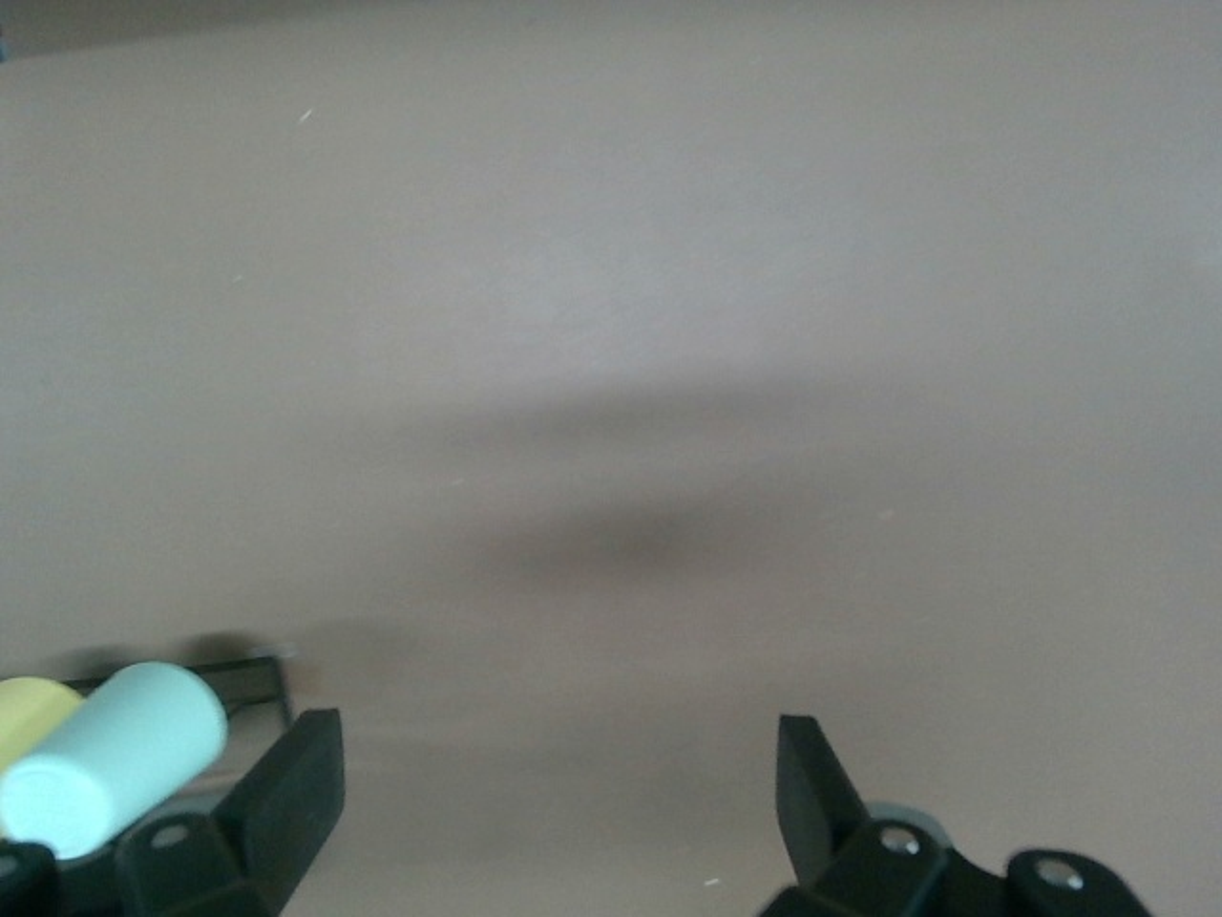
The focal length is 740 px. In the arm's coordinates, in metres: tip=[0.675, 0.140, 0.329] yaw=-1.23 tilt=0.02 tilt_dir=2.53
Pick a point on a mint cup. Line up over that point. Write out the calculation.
Mint cup: pixel (113, 757)
Spot straight below the gripper: (604, 486)
Error right in the image: about -0.250 m
Error up in the image: about -0.115 m
Image right, in the arm's axes = (cos(yaw), sin(yaw)) = (cos(-1.23), sin(-1.23)) = (0.334, -0.942)
Image up, in the arm's axes = (-sin(yaw), cos(yaw)) = (0.942, 0.334)
Move = error right * image right + error up * image up = -0.250 * (0.334, -0.942) + (-0.115) * (0.942, 0.334) = (-0.192, 0.197) m
Goal = tip + move = (0.675, 0.140) + (-0.192, 0.197) = (0.483, 0.337) m
Distance to move = sqrt((-0.192)^2 + 0.197^2) = 0.275 m
Already lined up (within 0.02 m)? 0.275 >= 0.02, so no
